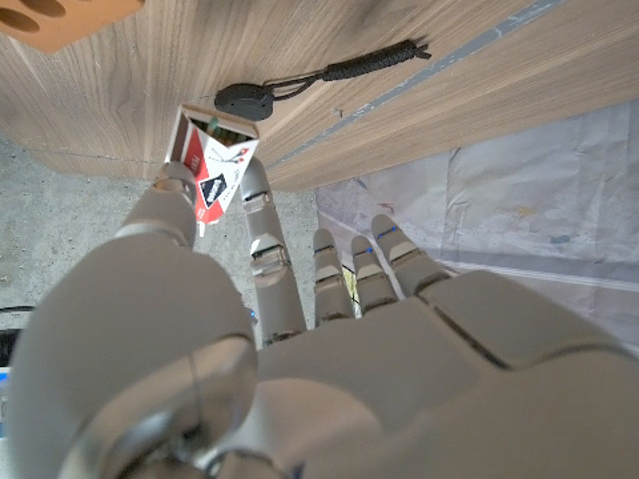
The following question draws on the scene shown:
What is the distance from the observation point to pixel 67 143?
19.01 inches

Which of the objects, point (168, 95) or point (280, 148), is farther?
point (280, 148)

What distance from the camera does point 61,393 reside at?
0.120ft

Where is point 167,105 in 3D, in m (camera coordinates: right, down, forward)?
(-0.194, -0.155, 0.359)

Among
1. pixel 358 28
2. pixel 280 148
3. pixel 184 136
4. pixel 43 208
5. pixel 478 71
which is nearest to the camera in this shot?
pixel 184 136

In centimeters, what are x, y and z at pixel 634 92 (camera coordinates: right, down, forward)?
(34.9, -15.1, 37.9)

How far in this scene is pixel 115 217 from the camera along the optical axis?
2.554 feet

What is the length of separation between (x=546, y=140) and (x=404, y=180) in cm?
25.6

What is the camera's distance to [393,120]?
1.432 ft

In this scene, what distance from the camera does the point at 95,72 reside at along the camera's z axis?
281mm

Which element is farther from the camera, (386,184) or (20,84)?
(386,184)

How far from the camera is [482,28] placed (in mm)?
254

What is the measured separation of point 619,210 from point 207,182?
488 mm

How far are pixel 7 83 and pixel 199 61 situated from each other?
0.23 m

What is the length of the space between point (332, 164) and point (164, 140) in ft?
1.15

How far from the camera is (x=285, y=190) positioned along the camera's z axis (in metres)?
1.02

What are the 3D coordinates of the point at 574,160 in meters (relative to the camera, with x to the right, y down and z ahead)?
(0.335, -0.096, 0.439)

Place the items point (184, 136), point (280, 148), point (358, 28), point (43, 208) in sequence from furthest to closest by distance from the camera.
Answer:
point (43, 208), point (280, 148), point (358, 28), point (184, 136)

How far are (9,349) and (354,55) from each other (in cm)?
38.6

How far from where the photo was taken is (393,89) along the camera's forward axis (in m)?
0.35

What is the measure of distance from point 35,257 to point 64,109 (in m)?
0.55

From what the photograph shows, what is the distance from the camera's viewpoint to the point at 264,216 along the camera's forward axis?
13.8cm

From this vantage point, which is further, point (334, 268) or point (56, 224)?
point (56, 224)
